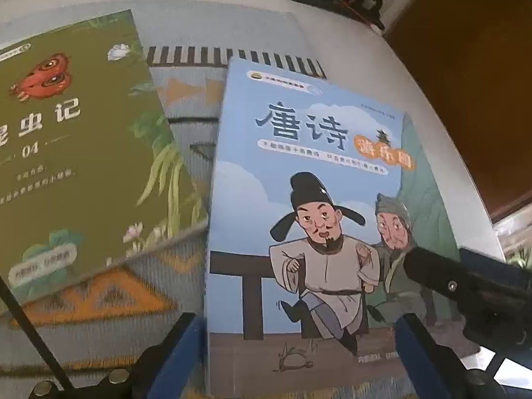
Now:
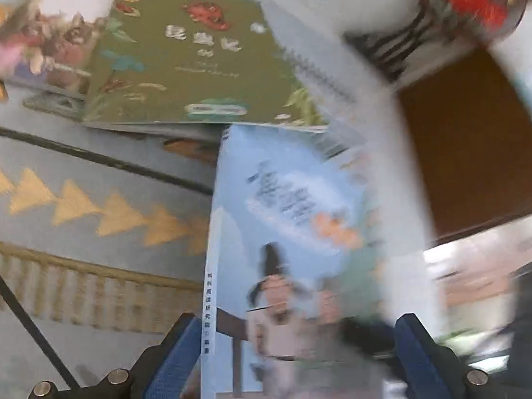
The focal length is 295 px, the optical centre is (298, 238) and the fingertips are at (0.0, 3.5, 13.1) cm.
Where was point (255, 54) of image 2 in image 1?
[103, 106]
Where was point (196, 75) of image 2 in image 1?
[15, 204]
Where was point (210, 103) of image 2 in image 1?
[34, 256]
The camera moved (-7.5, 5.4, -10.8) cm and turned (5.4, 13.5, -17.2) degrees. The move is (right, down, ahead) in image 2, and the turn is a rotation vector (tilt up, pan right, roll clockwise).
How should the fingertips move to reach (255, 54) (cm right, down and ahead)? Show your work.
In image 1: (103, 106)
Lens distortion: too large to triangulate
Estimated depth ≈ 21.3 cm
Right of the camera ≈ -3.6 cm
Down from the camera ≈ -15.5 cm
From the fingertips = (right, down, depth) - fingertips = (-3.6, -15.5, 21.3) - (0.0, 3.5, 13.1) = (-3.6, -19.0, 8.2) cm
Between the fingers? no
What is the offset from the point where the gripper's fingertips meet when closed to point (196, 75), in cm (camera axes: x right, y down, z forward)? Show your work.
In image 1: (15, 204)
Lens distortion: too large to triangulate
Estimated depth ≈ 16.6 cm
Right of the camera ≈ -6.8 cm
Down from the camera ≈ -10.8 cm
From the fingertips = (right, down, depth) - fingertips = (-6.8, -10.8, 16.6) - (0.0, 3.5, 13.1) = (-6.8, -14.3, 3.5) cm
Between the fingers? no
